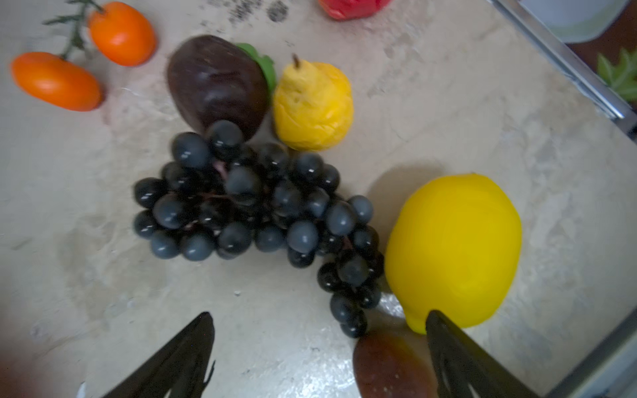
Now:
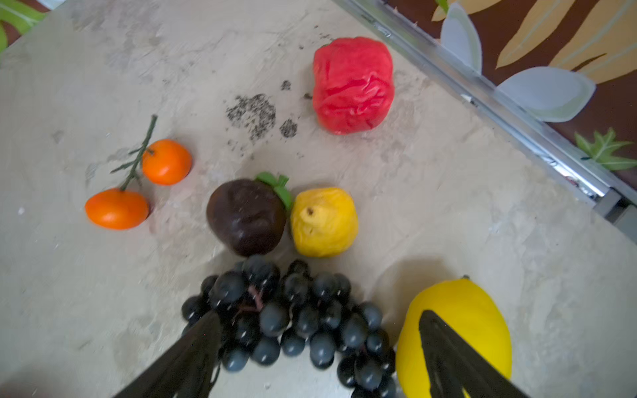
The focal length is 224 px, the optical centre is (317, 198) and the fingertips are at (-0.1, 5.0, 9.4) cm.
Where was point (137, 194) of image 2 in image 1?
[86, 72]
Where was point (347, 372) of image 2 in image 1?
[328, 275]
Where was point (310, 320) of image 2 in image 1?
[290, 196]
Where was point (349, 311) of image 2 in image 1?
[336, 200]
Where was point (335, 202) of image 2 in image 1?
[328, 72]
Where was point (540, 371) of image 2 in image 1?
[535, 286]
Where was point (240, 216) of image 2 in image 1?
[207, 70]
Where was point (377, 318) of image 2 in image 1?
[368, 211]
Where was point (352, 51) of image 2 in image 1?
out of view
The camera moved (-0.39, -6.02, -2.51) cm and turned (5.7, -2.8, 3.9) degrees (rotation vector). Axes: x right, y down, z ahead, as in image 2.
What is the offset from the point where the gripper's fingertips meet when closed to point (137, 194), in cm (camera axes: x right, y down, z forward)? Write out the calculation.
In image 1: (86, 72)
Lens distortion: small
Corrected for the turn = (86, 72) rotated by (-5.7, 2.8, -3.9) degrees = (110, 119)
Disparity in y = 119 − 194 = -75 px
Pixels from centre = 119 − 198 = -79 px
Depth = (focal length × move down − pixels from centre × move ahead) / disparity = (224 × (-6.02) − (-79) × (-2.51)) / (-75) = (-1348.48 − 198.29) / (-75) = -1546.77 / (-75) = 20.6 cm
Right of the camera = (x − centre x) × depth / focal length = (137 − 317) × 20.6 / 224 = -16.6 cm
Down from the camera = (y − centre y) × depth / focal length = (194 − 198) × 20.6 / 224 = -0.4 cm
Offset = (right, down, depth) − fingertips = (-16.6, -0.4, 20.6) − (-0.1, 5.0, 9.4) = (-16.5, -5.4, 11.2) cm
Would closing now pinch that exact spot? no
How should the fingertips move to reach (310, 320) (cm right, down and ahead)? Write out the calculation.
In image 1: (290, 196)
Lens distortion: small
Corrected for the turn = (290, 196) rotated by (-5.7, 2.8, -3.9) degrees = (302, 220)
Disparity in y = 220 − 320 = -100 px
Pixels from centre = 220 − 198 = 22 px
Depth = (focal length × move down − pixels from centre × move ahead) / disparity = (224 × (-6.02) − 22 × (-2.51)) / (-100) = (-1348.48 − (-55.22)) / (-100) = -1293.26 / (-100) = 12.9 cm
Right of the camera ≈ -0.5 cm
Down from the camera ≈ 6.6 cm
Offset = (right, down, depth) − fingertips = (-0.5, 6.6, 12.9) − (-0.1, 5.0, 9.4) = (-0.4, 1.6, 3.5) cm
Would closing now pinch that exact spot? no
